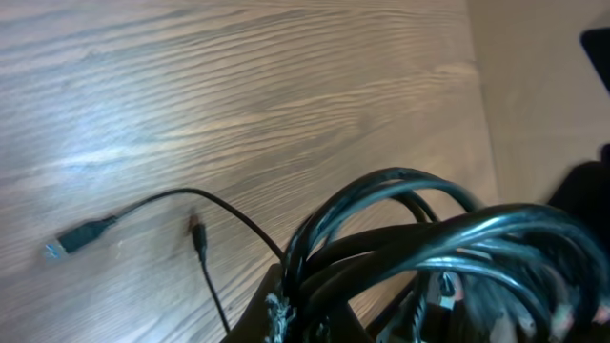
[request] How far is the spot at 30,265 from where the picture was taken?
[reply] 23.6 centimeters
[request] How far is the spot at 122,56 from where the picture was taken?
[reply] 28.2 centimeters
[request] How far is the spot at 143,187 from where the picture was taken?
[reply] 28.9 centimeters
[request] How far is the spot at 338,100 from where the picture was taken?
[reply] 46.7 centimeters
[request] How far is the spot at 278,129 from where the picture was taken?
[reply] 39.3 centimeters
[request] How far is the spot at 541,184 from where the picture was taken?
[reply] 80.2 centimeters
